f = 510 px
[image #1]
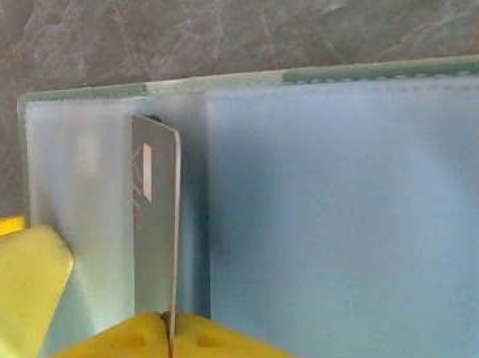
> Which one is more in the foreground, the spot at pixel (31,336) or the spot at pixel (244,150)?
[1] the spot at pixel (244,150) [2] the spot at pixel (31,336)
[1]
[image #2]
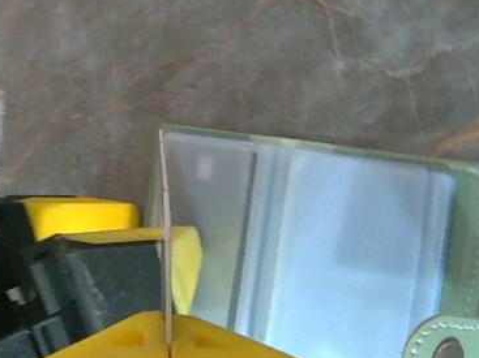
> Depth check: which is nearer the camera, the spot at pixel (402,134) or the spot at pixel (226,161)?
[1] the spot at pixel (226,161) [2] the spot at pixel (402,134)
[2]
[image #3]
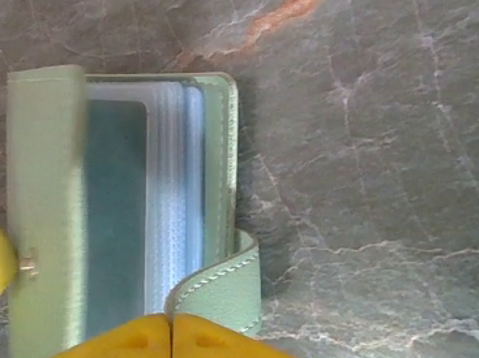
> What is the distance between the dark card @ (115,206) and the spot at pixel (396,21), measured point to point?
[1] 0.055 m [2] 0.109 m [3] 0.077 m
[3]
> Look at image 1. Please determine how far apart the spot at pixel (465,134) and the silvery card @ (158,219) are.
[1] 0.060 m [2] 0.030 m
[1]
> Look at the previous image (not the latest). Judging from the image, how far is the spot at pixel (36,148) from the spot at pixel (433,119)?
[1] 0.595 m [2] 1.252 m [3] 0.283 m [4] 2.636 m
[3]
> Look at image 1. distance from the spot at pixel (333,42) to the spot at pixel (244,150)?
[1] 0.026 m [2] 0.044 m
[1]
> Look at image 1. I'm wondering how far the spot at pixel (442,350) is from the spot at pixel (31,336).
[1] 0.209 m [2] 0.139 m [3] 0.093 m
[3]
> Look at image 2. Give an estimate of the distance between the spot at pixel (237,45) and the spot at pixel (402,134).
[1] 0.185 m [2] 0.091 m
[2]
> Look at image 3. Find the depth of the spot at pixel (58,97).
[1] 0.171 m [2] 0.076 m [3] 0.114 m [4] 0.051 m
[3]
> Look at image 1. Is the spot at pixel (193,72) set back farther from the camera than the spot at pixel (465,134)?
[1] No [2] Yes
[2]
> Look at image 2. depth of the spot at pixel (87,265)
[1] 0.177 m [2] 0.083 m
[1]
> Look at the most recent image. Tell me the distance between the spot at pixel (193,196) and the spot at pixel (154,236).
0.015 m
